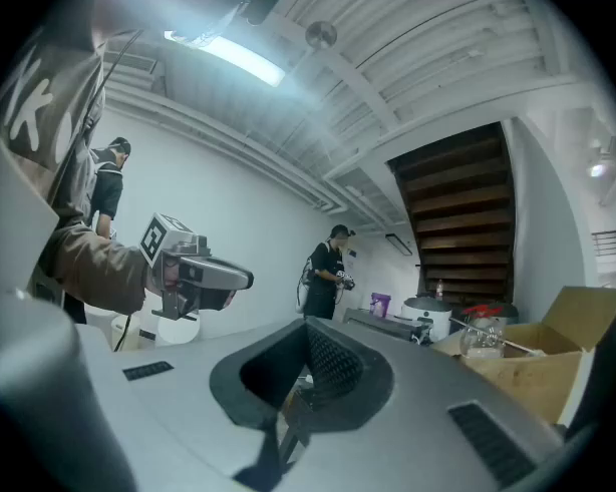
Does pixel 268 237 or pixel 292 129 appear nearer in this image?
pixel 292 129

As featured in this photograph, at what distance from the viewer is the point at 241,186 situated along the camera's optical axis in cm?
184.5

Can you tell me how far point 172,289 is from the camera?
0.179 m

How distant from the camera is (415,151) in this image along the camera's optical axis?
4.269 feet

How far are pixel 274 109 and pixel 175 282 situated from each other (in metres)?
1.944

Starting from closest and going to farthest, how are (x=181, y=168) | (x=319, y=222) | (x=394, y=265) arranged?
(x=181, y=168)
(x=319, y=222)
(x=394, y=265)

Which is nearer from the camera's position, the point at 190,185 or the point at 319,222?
the point at 190,185

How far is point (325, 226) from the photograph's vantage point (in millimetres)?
2641

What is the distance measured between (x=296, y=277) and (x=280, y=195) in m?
1.243

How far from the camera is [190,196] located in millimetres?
1480

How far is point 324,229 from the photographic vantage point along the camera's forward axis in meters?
2.621

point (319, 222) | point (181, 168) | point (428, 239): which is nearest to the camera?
point (181, 168)

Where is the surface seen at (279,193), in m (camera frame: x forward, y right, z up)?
(2.162, -0.425, 0.777)

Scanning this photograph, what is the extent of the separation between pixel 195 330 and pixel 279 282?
3.949ft

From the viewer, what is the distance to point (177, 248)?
0.180m

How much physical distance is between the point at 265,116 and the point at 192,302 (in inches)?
80.15

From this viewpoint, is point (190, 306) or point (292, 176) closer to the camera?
point (190, 306)

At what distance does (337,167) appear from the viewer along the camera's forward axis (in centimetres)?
163.7

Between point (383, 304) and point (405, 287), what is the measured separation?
4.053 metres

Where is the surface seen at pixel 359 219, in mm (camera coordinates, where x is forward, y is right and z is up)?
(3115, 1102, 554)

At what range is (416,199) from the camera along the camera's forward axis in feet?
5.313

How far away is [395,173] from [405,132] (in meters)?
0.533

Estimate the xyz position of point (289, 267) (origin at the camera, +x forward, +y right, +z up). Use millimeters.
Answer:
(2201, -272, -310)
